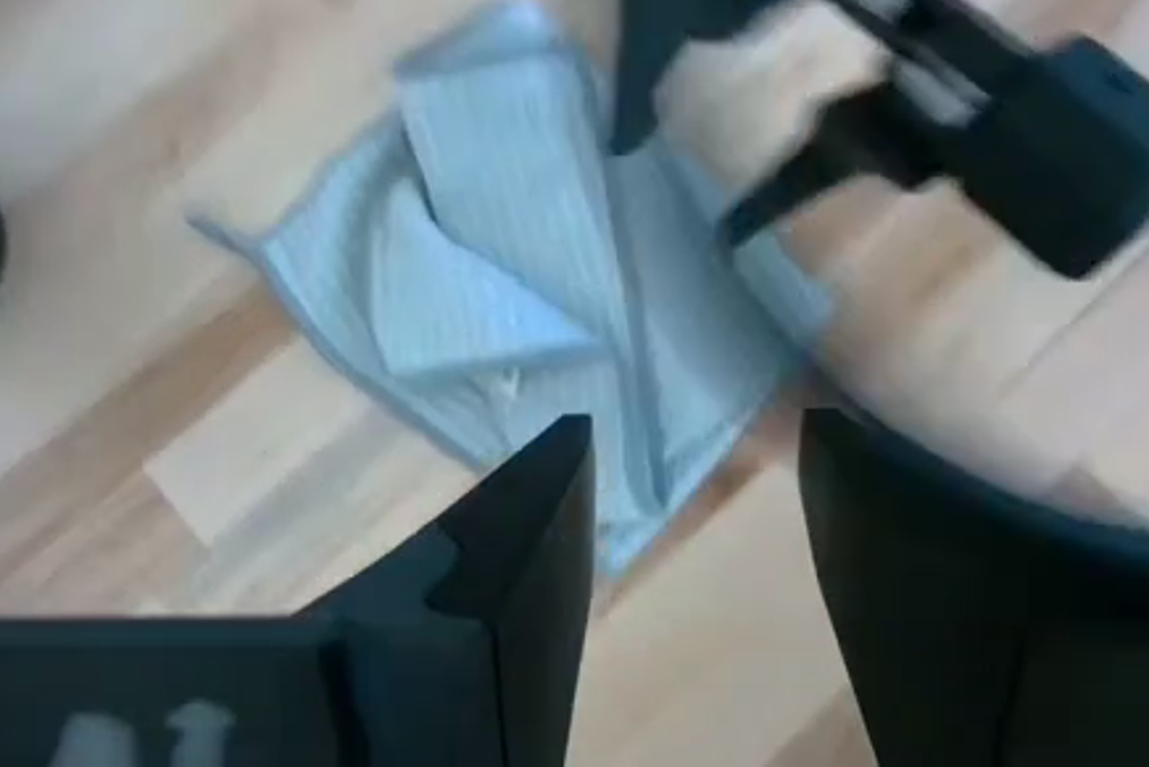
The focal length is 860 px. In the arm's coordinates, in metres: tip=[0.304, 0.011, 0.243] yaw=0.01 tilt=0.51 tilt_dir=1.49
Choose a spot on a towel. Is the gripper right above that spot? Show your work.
Towel: at (528, 293)
Going straight down, the gripper lands at: (612, 439)
Gap right in the picture: about -0.036 m
Gap up in the picture: about 0.062 m
Picture right, in the arm's axes = (cos(yaw), sin(yaw)) = (cos(0.01), sin(0.01)) = (1.000, 0.010)
Picture up, in the arm's axes = (-sin(yaw), cos(yaw)) = (-0.010, 1.000)
Move = gap right * picture right + gap up * picture up = -0.036 * (1.000, 0.010) + 0.062 * (-0.010, 1.000) = (-0.037, 0.062) m
Target = tip + move = (0.304, 0.011) + (-0.037, 0.062) = (0.267, 0.073) m
Length of the move = sqrt((-0.037)^2 + 0.062^2) = 0.072 m
Lined up (within 0.02 m)? 0.072 >= 0.02, so no
